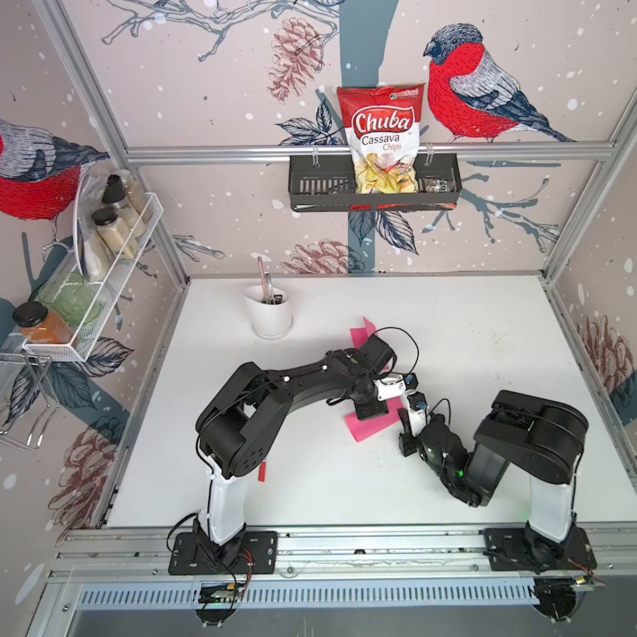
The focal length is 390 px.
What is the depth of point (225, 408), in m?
0.524
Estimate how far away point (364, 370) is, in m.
0.708
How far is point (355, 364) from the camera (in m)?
0.710
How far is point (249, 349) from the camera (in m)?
1.086
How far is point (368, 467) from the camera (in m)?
0.857
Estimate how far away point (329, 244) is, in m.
1.206
